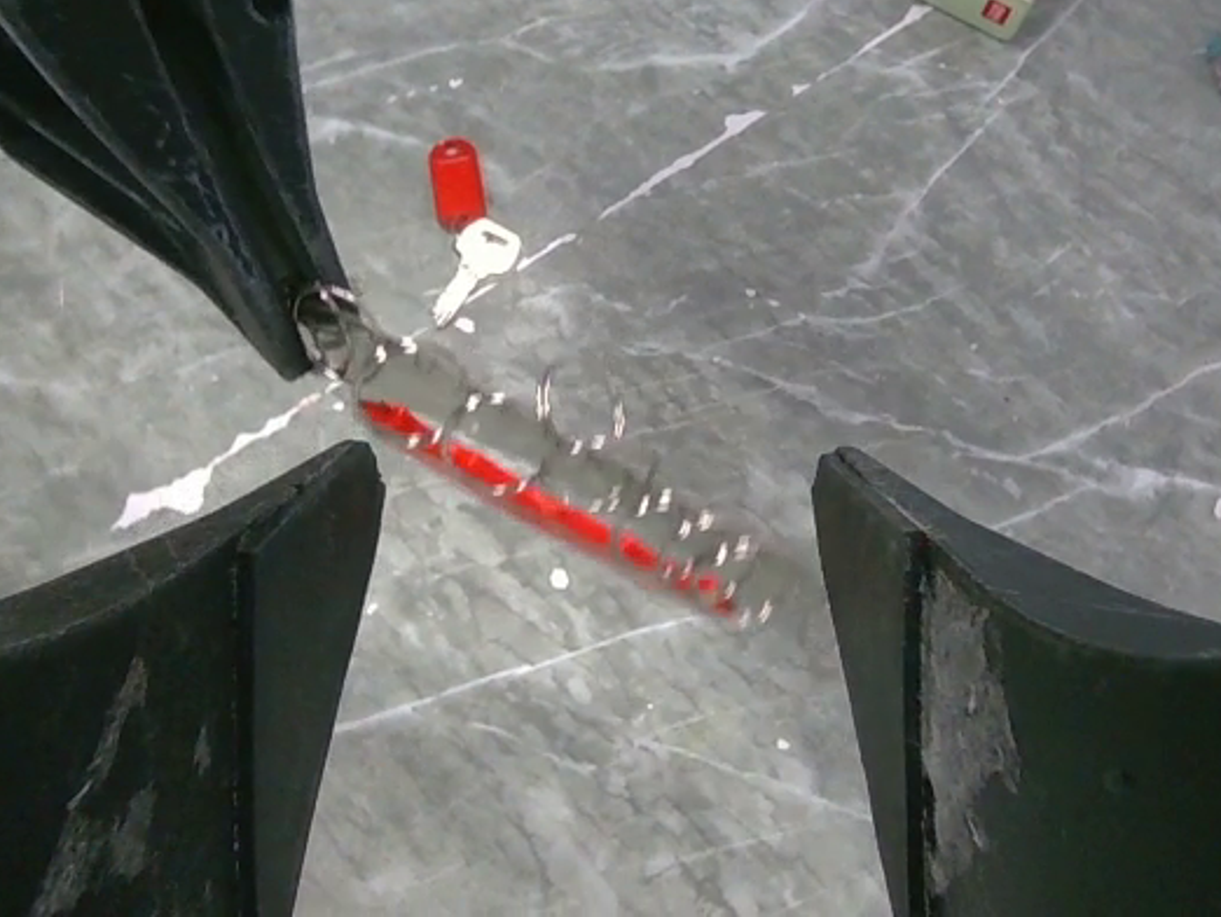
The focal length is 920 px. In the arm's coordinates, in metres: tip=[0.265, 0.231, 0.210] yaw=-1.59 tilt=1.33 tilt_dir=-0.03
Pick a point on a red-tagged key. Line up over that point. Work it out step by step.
Red-tagged key: at (457, 178)
Going straight down, the gripper lands at: (601, 638)
Offset right in the picture ≈ -0.068 m
Offset up in the picture ≈ 0.195 m
Picture right, in the arm's axes = (cos(yaw), sin(yaw)) = (cos(-1.59), sin(-1.59)) = (-0.019, -1.000)
Picture up, in the arm's axes = (-sin(yaw), cos(yaw)) = (1.000, -0.019)
Move = offset right * picture right + offset up * picture up = -0.068 * (-0.019, -1.000) + 0.195 * (1.000, -0.019) = (0.196, 0.064) m
Target = tip + move = (0.265, 0.231) + (0.196, 0.064) = (0.461, 0.295) m
Distance to move = sqrt(0.196^2 + 0.064^2) = 0.206 m
Lined up before moving (within 0.02 m)? 0.206 >= 0.02, so no
